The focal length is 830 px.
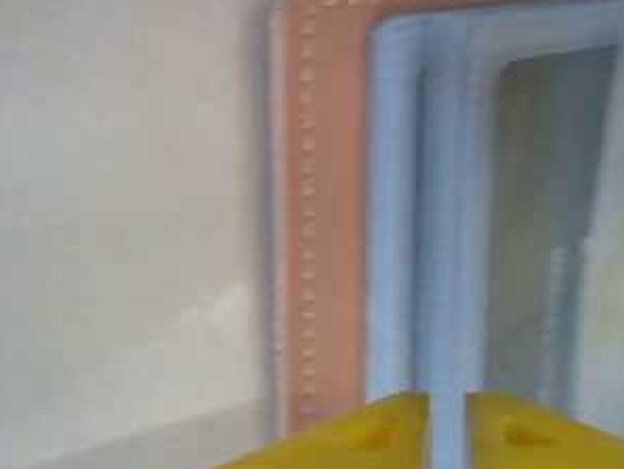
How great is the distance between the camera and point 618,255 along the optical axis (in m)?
0.129

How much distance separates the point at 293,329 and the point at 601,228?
0.051 metres

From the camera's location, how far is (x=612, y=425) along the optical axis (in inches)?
5.66

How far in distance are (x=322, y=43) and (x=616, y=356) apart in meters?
0.077

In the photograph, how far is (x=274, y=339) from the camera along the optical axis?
0.117 meters

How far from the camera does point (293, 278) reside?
0.111m

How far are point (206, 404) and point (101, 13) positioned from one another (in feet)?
0.175

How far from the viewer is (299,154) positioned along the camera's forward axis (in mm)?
104

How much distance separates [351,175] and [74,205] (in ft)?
0.108

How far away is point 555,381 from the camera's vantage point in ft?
0.440

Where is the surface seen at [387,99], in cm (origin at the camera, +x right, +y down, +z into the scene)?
(0.9, -1.7, 10.2)

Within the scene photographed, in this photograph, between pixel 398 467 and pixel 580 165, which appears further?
pixel 580 165

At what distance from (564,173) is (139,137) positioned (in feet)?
0.197

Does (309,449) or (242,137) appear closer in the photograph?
(309,449)

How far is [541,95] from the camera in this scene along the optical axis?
0.361 ft

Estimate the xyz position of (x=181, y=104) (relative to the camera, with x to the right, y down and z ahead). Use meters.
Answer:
(-0.015, -0.015, 0.099)

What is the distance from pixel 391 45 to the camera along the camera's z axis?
0.100 m

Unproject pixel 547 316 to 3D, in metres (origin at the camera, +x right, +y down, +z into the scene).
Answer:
(0.037, 0.013, 0.128)

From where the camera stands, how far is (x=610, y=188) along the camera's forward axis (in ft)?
0.408

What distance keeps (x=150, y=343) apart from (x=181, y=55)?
36 mm
